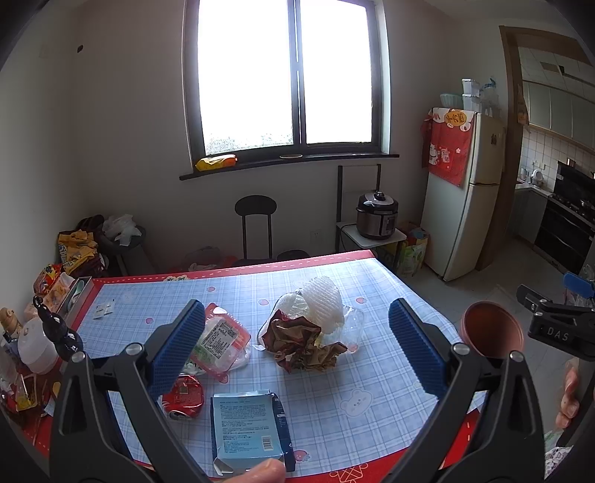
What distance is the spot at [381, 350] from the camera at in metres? Approximately 0.46 m.
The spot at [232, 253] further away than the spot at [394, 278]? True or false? True.
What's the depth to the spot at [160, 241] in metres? Approximately 1.36 m.
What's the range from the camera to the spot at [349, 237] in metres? Approximately 1.58 m.
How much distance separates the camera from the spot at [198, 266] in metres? Approximately 1.41 m.
